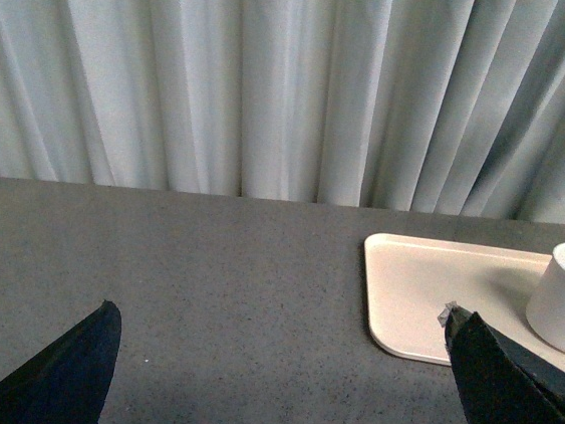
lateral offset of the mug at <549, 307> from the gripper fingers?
About 0.302 meters to the right.
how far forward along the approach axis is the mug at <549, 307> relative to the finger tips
0.233 meters along the approach axis.
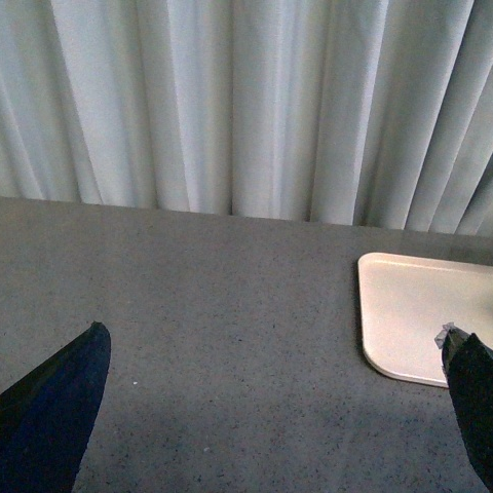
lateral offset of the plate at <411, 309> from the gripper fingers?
About 0.202 meters to the right.
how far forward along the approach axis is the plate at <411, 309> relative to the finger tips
0.313 meters along the approach axis.
